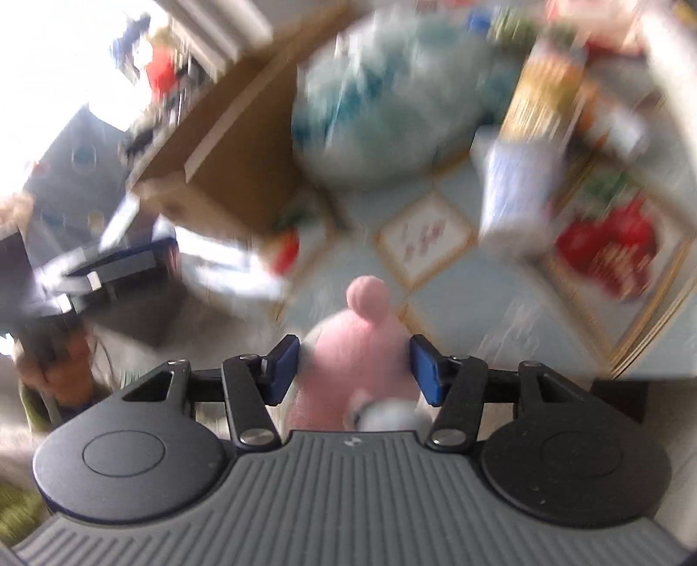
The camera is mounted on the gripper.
**Question:** Where along the depth axis is the surface at (x=478, y=32), counting from the camera?
**Answer:** 23.3 cm

**Question:** Where along the depth axis is the surface at (x=320, y=145), counting from the camera?
**Answer:** 30.8 cm

**Question:** Where along the depth axis is the surface at (x=576, y=361), counting from the camera?
**Answer:** 17.6 cm

**Question:** Where along the depth axis is the surface at (x=313, y=404), counting from the camera?
**Answer:** 11.3 cm

**Question:** Where along the depth axis is the surface at (x=511, y=333), counting from the camera?
**Answer:** 20.8 cm

**Question:** Where along the depth axis is the surface at (x=496, y=283), counting from the camera?
**Answer:** 22.9 cm

**Question:** In this picture, how far from the camera is the surface at (x=246, y=36)?
**Answer:** 139.8 cm

